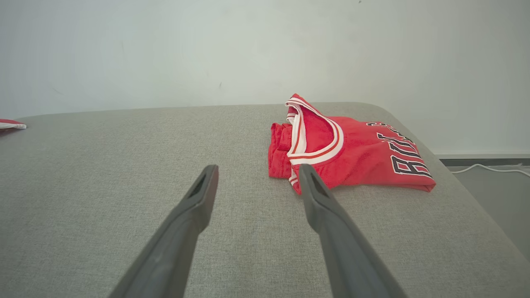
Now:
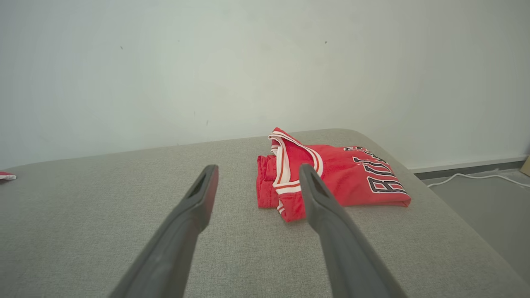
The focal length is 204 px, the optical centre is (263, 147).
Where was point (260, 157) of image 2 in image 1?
[274, 125]
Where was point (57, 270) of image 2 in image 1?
[62, 220]
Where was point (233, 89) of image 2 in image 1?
[250, 49]
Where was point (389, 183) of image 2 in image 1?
[414, 165]
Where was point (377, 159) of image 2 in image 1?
[403, 137]
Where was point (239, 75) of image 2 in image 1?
[258, 33]
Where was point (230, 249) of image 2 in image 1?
[237, 216]
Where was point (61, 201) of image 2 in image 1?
[69, 153]
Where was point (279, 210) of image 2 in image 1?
[291, 181]
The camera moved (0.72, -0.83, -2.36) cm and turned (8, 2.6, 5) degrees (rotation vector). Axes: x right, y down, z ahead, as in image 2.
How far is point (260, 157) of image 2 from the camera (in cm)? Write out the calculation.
In image 1: (274, 125)
Lens distortion: small
With the camera's turn undone = (274, 125) rotated by (-8, -2.6, -5) degrees = (264, 153)
Parallax in x = 264 - 260 = 4 px, too small to triangulate
Depth by eye: about 37.1 cm
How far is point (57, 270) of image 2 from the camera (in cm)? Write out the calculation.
In image 1: (62, 220)
Lens distortion: too large to triangulate
Depth by eye: about 23.2 cm
